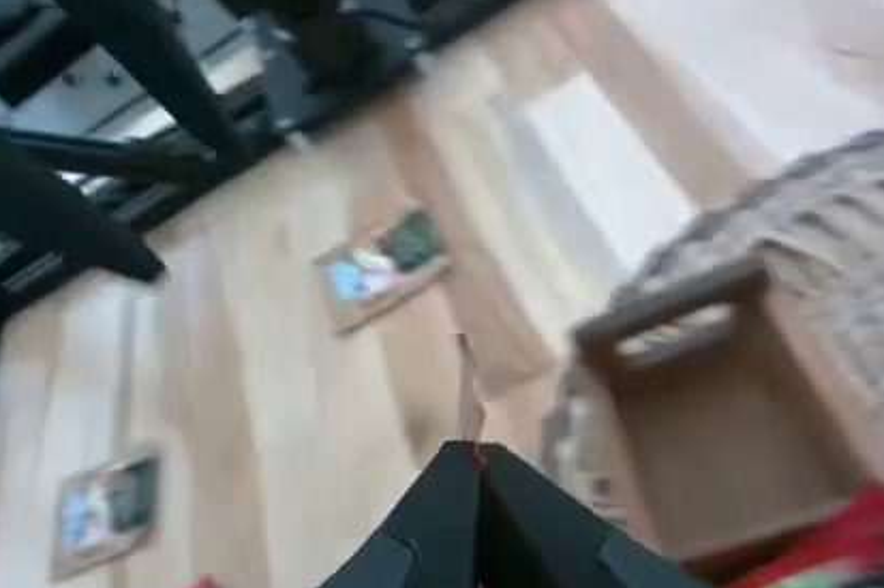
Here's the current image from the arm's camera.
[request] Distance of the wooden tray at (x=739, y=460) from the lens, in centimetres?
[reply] About 25.8 centimetres.
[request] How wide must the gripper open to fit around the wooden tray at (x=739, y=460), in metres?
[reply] About 0.075 metres.
